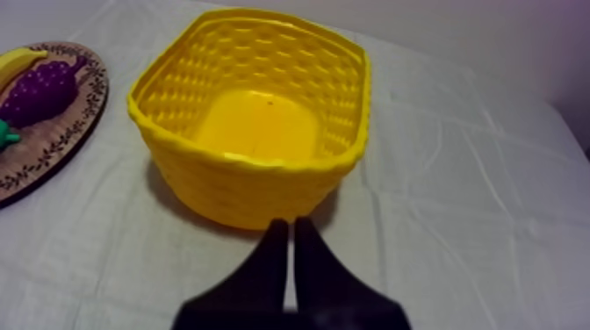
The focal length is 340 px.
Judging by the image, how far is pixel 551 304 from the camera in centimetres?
30.3

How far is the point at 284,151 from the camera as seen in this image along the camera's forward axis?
0.366 m

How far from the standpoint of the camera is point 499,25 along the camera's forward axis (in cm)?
56.8

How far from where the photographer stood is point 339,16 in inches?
23.52

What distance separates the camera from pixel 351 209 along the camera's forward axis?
0.337m

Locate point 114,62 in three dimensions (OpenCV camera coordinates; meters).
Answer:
(-0.266, -0.145, 0.408)

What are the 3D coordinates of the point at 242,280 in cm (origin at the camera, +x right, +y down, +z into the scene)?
(-1.5, 2.8, 8.1)

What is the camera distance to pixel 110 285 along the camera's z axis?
0.748ft

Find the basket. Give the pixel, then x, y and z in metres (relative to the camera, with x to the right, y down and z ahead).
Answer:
(248, 189), at (-0.037, 0.015, 0.225)

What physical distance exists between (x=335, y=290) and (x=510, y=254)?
1.185 feet

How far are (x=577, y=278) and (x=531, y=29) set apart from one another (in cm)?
50.7

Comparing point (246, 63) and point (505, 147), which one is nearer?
point (246, 63)

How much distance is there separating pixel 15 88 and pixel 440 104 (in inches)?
23.58

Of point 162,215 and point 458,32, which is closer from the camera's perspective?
point 162,215

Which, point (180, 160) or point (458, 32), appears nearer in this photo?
point (180, 160)

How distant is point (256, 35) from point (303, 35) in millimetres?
53

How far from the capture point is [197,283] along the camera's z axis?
251mm

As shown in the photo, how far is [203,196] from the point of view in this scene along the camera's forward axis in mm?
248
